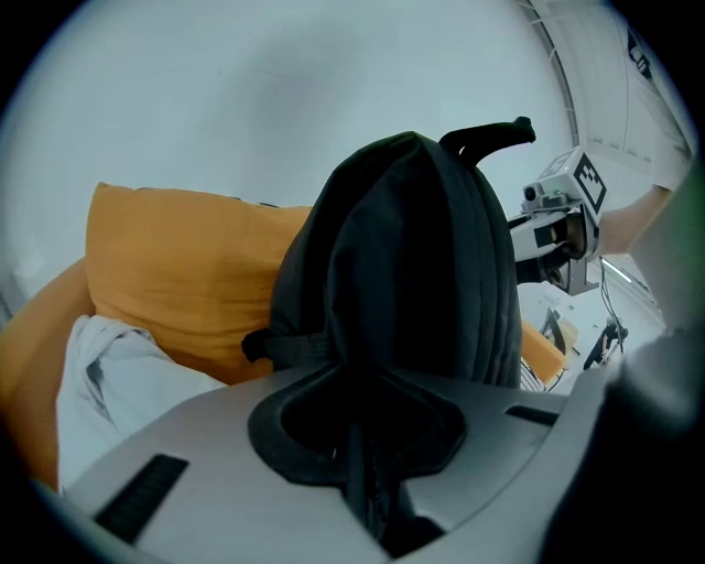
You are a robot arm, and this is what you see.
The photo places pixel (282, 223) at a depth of 25.2 cm.
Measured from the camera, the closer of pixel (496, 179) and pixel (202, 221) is pixel (202, 221).
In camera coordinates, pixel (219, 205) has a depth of 21.7 cm.
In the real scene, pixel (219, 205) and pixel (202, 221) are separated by 4.7 cm, point to point.
